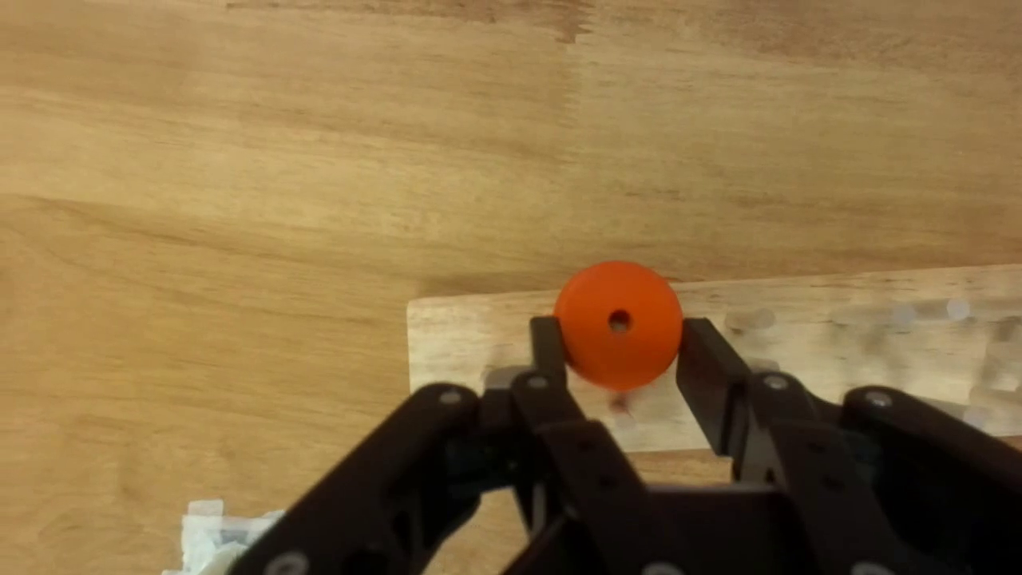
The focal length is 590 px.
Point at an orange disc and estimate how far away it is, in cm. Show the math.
Pixel: (615, 308)
Opposite edges: (603, 263), (639, 385)
Span in pixels = sqrt((639 - 603)^2 + (385 - 263)^2) = 127 px
Real span ≈ 3.6 cm
Depth = focal length * real span / span in pixels = 590 * 3.6 / 127 = 16.7 cm
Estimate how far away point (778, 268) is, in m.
0.202
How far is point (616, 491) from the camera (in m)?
0.086
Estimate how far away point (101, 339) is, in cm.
21.2
